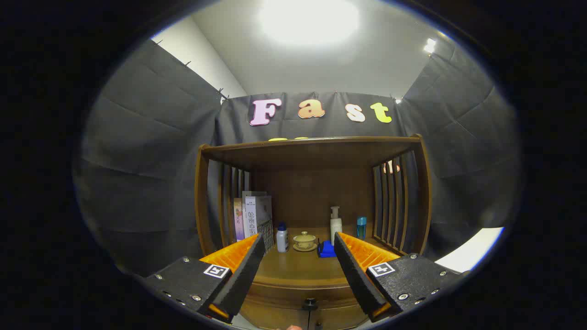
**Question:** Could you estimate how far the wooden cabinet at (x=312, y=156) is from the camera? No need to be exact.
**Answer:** 39 centimeters

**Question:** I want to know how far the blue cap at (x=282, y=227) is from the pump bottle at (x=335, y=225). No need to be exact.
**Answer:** 19 centimeters

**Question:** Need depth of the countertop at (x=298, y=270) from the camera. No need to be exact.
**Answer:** 33 centimeters

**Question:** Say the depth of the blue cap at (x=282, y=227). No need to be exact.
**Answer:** 48 centimeters

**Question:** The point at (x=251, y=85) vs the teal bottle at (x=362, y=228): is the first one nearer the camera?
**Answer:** No

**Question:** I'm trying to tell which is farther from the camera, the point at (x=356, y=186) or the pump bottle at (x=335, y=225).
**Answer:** The point at (x=356, y=186)

